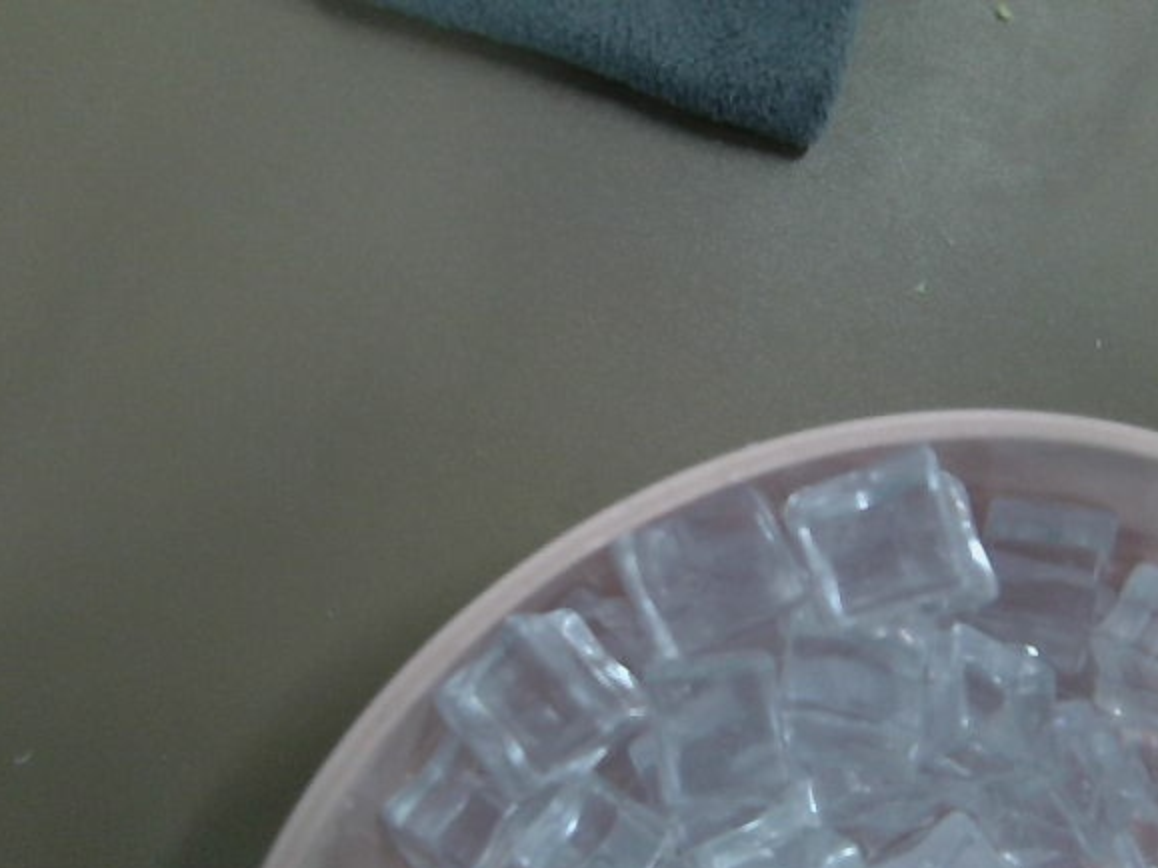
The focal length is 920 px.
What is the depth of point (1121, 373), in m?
0.226
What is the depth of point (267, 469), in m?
0.206
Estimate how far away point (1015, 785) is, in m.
0.164
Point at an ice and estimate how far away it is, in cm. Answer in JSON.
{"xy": [885, 531], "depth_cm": 16.6}
